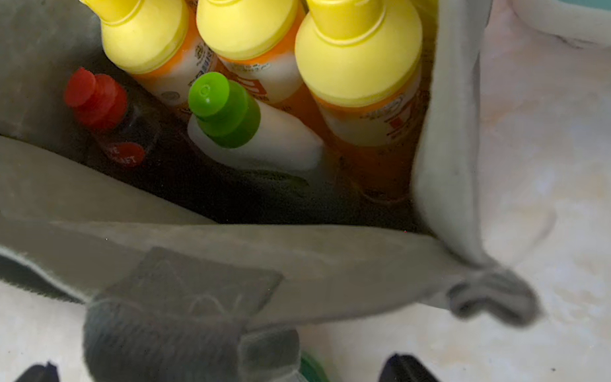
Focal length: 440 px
Measured in 3D, the distance from point (600, 188) to point (14, 321) is 528 mm.
Along the camera's viewing axis, point (88, 96) is 223 mm out.
The estimated distance from point (211, 122) to point (30, 189) is 93 mm.
The actual distance between point (582, 359) and point (232, 21) is close to 295 mm.
